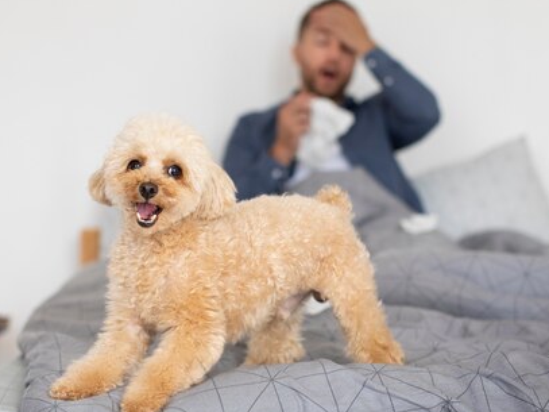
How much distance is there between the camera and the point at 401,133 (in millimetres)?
2858

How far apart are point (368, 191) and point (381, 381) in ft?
4.27

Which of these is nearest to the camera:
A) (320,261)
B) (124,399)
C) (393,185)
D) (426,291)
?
(124,399)

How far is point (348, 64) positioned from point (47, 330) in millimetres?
1493

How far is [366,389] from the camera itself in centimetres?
124

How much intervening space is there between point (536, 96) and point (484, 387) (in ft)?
6.69

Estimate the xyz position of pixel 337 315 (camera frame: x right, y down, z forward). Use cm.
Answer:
(11, 20, 145)

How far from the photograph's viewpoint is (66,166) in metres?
2.92

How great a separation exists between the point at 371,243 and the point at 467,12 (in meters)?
1.17

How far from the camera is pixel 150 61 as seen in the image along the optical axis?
9.68ft

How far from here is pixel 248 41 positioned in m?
3.01

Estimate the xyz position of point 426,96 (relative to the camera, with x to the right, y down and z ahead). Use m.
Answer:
(0.51, -0.37, 2.71)

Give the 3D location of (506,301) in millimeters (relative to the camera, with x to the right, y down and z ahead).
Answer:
(539, 223, 1853)

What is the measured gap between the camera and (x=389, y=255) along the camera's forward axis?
206cm

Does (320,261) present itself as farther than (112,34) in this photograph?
No

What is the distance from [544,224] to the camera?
2.74m

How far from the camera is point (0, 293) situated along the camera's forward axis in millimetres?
2901

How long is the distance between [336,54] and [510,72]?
29.4 inches

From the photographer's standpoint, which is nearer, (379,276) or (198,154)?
(198,154)

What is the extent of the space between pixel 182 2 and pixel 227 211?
1830mm

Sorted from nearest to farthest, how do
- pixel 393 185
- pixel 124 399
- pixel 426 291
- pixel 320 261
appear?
pixel 124 399, pixel 320 261, pixel 426 291, pixel 393 185

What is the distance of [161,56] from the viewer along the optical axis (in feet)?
9.70

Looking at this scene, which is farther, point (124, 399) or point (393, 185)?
point (393, 185)
